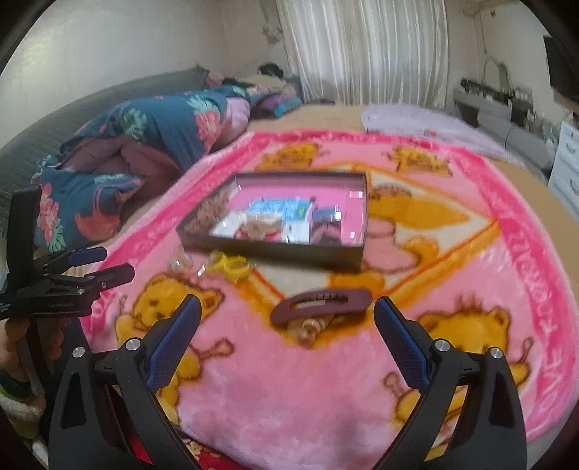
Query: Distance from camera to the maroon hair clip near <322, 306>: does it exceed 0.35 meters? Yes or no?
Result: No
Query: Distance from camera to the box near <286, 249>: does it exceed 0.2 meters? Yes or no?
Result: Yes
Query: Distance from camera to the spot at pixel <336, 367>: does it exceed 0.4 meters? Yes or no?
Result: No
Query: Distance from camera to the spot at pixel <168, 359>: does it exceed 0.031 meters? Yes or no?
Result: Yes
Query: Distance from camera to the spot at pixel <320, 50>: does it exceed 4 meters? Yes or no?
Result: No
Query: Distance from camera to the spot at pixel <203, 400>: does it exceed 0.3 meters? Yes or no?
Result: No
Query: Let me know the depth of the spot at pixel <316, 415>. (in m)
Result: Around 0.149 meters
